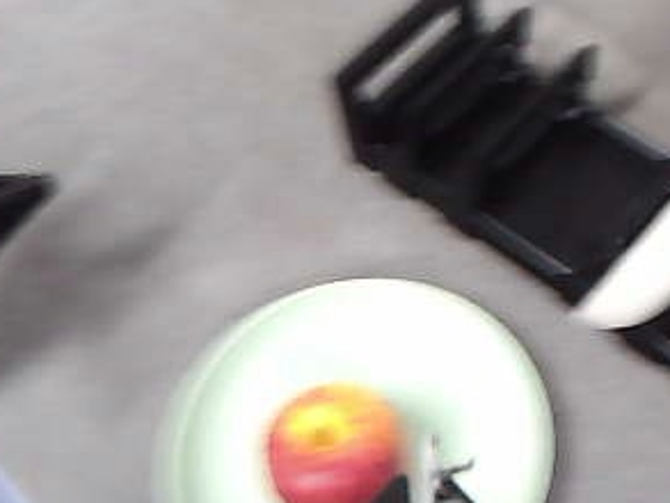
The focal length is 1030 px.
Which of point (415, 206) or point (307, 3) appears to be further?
point (307, 3)

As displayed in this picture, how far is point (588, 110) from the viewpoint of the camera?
2.079 ft

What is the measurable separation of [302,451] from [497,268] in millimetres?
179

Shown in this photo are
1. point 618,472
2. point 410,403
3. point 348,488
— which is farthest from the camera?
point 410,403

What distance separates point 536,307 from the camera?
0.592 meters

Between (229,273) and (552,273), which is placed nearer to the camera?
(552,273)

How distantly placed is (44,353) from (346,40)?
0.292 metres

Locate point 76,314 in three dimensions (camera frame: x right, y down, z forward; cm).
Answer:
(-15.5, 3.8, 63.8)

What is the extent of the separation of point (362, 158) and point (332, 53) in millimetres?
103

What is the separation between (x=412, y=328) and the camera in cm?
58.5

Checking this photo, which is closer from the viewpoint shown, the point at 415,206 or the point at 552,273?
the point at 552,273

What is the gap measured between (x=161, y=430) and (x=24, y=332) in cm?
11.3

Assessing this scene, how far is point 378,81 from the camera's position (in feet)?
2.265

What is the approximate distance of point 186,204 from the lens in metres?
0.670

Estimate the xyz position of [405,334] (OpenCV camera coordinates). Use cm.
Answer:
(4.0, 4.8, 58.5)

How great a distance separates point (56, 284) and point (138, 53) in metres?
0.189

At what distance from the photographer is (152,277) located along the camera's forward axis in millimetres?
644

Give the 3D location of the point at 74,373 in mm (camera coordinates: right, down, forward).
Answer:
(-151, 72, 615)

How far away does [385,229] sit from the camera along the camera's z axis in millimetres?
637

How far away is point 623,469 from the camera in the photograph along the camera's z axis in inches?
20.92

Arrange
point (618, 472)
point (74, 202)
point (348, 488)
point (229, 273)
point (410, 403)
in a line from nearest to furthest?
point (348, 488), point (618, 472), point (410, 403), point (229, 273), point (74, 202)

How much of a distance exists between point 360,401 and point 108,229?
232mm

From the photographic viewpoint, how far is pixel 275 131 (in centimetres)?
69.2
